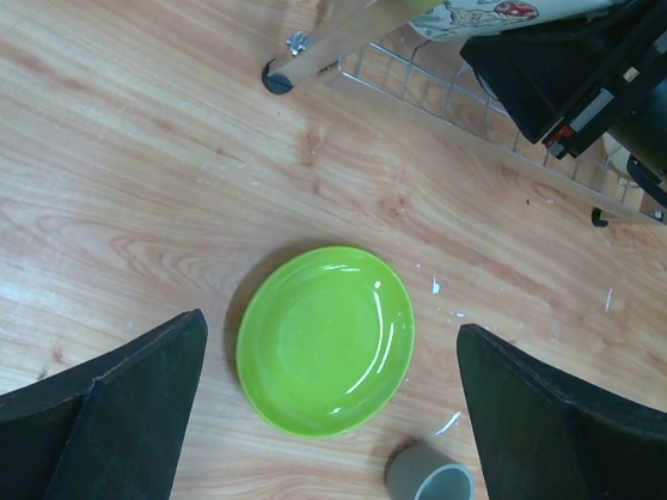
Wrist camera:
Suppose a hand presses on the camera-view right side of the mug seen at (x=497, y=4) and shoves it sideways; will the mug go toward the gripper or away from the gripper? toward the gripper
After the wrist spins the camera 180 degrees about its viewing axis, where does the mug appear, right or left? left
